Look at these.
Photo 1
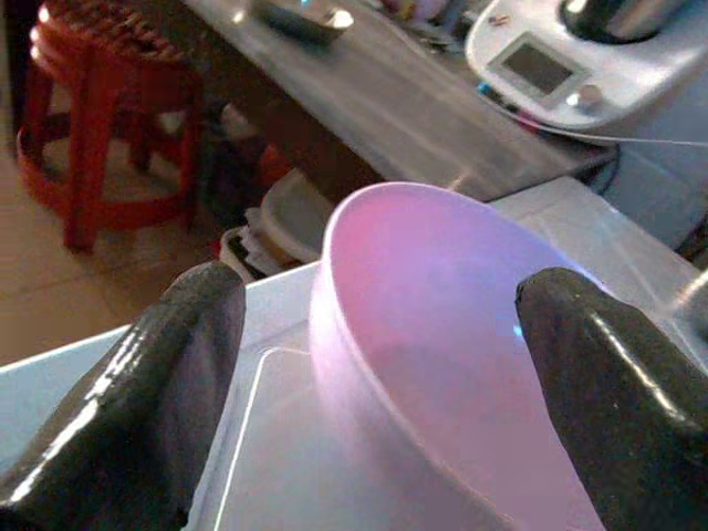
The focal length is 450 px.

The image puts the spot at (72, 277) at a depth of 39.8 inches.
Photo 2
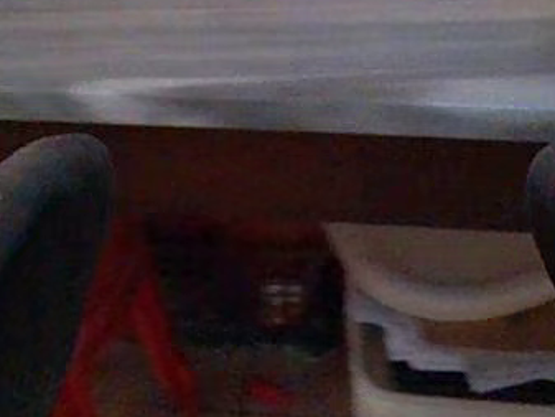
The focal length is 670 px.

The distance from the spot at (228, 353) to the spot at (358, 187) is 30.8 inches.
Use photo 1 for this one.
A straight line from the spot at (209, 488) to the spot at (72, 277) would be 42.1 inches long.
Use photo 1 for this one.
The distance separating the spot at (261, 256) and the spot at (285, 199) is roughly 6.0 inches.
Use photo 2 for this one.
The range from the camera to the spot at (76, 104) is 10.6 inches.
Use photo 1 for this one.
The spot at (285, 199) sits 37.1 inches from the camera.
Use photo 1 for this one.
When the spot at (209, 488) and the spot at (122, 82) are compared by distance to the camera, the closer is the spot at (209, 488).
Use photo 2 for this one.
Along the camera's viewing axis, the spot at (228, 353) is 40.3 inches out.
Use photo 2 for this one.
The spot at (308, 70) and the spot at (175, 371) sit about 26.5 inches from each other.
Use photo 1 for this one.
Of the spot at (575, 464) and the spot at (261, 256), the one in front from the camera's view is the spot at (575, 464).
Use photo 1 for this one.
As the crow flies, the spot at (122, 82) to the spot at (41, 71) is 11.7 inches.
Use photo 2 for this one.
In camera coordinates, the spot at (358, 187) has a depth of 11.1 inches.
